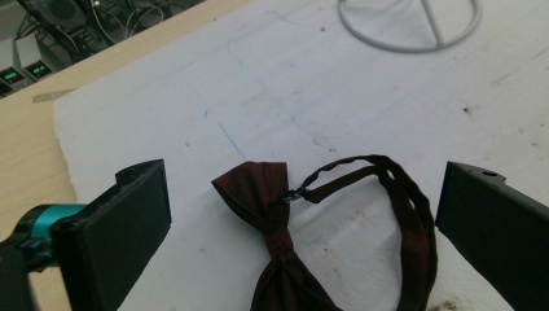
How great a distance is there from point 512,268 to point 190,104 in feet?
0.816

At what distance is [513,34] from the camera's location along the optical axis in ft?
0.854

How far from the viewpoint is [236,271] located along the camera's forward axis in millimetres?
187

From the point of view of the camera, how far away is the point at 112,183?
230mm

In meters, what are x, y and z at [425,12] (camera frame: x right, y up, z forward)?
(0.154, 0.147, 0.286)

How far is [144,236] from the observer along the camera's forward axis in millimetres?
74

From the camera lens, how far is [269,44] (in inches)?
11.38

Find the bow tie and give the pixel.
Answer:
(279, 240)

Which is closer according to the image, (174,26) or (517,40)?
(517,40)

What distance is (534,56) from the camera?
24.6 cm

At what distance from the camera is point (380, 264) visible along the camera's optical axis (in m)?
0.179

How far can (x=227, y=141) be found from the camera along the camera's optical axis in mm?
237

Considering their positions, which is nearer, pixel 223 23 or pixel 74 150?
pixel 74 150

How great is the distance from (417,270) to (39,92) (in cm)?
41.0

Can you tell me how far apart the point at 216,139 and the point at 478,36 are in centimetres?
26.2

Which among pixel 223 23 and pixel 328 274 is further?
pixel 223 23

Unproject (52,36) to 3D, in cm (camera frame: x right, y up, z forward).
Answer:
(-90.7, 48.4, 113.8)

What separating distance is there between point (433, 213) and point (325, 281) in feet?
0.285
